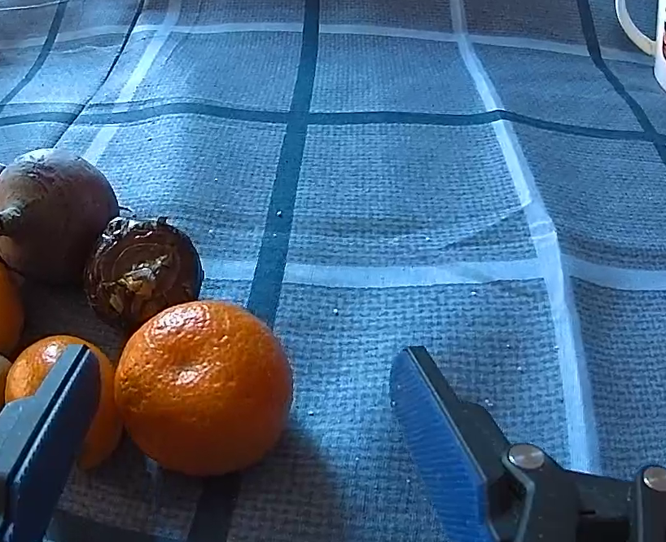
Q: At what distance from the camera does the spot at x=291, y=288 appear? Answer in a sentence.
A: The camera is 174 mm from the spot at x=291, y=288.
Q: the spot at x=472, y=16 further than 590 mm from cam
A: nope
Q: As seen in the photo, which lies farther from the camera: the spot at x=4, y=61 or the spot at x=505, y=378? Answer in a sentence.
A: That would be the spot at x=4, y=61.
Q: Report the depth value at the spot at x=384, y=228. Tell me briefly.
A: 192 mm, roughly.
